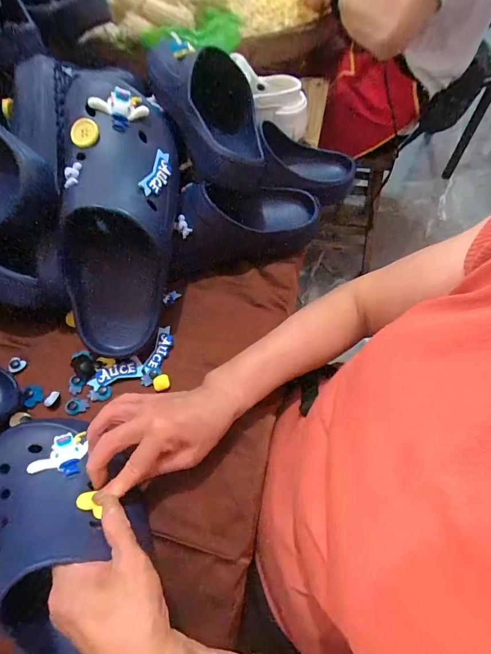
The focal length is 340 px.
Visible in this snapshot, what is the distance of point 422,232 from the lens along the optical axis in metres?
1.480

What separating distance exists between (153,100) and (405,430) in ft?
1.779

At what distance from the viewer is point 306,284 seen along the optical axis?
1301 millimetres

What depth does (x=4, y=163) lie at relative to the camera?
1.150 feet

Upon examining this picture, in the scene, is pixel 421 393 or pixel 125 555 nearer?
pixel 421 393

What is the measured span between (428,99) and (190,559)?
1.035 meters

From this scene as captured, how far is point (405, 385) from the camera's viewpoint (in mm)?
232

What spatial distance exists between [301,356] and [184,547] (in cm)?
22.0

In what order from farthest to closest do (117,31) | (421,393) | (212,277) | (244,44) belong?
(244,44) → (117,31) → (212,277) → (421,393)

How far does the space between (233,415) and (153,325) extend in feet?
0.581

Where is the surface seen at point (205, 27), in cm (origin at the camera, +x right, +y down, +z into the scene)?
(-7.8, -58.6, 66.5)

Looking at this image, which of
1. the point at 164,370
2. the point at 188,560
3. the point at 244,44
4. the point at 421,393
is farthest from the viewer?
the point at 244,44

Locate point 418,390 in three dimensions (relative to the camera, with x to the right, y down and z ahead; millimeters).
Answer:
(113, 42, 223)

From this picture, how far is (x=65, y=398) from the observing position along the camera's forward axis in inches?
16.03

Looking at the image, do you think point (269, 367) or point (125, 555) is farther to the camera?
point (269, 367)

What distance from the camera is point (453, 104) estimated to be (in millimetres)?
869

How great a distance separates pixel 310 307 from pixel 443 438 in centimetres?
22.6

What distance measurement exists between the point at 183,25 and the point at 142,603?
83.0 centimetres

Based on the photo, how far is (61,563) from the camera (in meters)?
0.241

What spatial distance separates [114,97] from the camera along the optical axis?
0.352 metres

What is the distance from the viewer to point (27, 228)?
1.220 ft

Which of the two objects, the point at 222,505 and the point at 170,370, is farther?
the point at 170,370

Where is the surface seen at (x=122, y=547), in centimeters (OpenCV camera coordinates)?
(-9.3, 16.6, 25.7)
